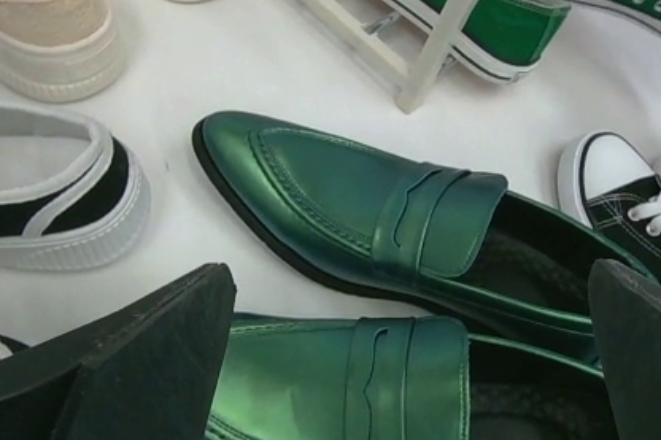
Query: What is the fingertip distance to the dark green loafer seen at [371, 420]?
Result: 17.1 centimeters.
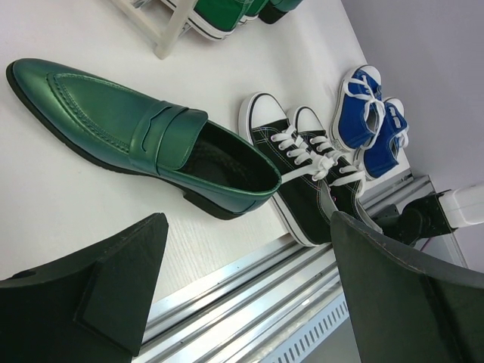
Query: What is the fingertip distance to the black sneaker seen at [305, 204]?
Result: 29.3 centimeters.
